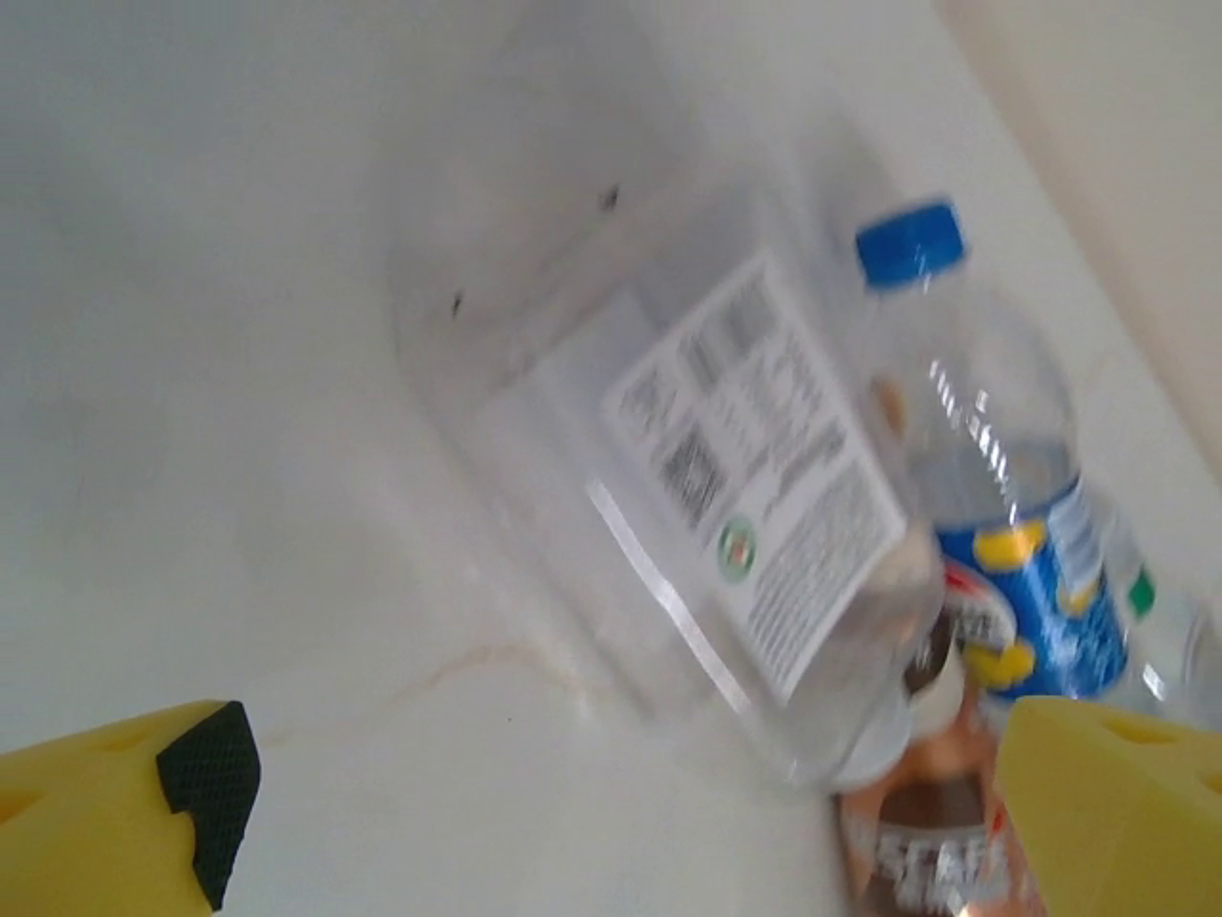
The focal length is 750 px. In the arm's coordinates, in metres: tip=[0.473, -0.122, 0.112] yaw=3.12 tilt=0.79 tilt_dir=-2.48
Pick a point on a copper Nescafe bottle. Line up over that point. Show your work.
Copper Nescafe bottle: at (930, 849)
Where the gripper would land: (370, 623)
Gap right in the image ≈ 0.148 m
Gap up in the image ≈ -0.079 m
Image right, in the arm's axes = (cos(yaw), sin(yaw)) = (cos(3.12), sin(3.12)) = (-1.000, 0.022)
Image up, in the arm's axes = (-sin(yaw), cos(yaw)) = (-0.022, -1.000)
Move = gap right × image right + gap up × image up = 0.148 × (-1.000, 0.022) + (-0.079) × (-0.022, -1.000) = (-0.146, 0.082) m
Target = tip + move = (0.473, -0.122) + (-0.146, 0.082) = (0.327, -0.040) m
Length of the move = √((-0.146)² + 0.082²) = 0.167 m
Lined up before moving (within 0.02 m)? 0.167 ≥ 0.02, so no
